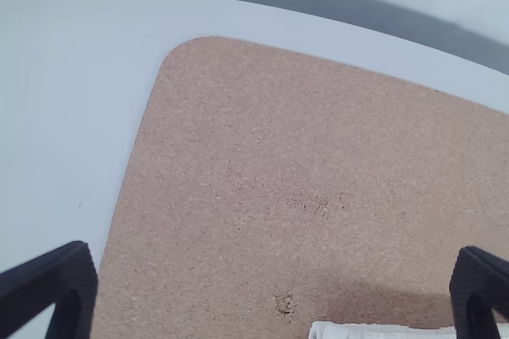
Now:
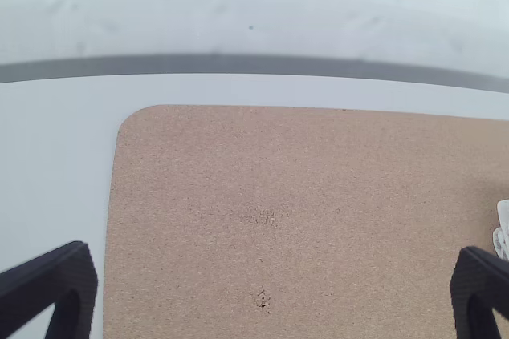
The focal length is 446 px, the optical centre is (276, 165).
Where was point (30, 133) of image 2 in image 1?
[62, 45]
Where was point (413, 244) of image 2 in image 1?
hidden
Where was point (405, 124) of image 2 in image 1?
[499, 126]
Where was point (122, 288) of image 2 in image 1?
[126, 257]
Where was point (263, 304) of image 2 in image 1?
[287, 311]
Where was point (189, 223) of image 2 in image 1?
[224, 192]
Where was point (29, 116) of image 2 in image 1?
[65, 25]
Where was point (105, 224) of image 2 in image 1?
[123, 173]
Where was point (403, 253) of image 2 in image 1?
hidden
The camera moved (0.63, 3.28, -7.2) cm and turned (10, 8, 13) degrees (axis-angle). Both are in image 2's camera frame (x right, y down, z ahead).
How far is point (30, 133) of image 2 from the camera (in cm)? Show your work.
Match in image 1: (62, 45)
Lens distortion: too large to triangulate
Depth ≈ 37.3 cm
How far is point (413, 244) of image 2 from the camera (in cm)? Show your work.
Match in image 1: hidden, so can't triangulate
Depth ≈ 36.4 cm
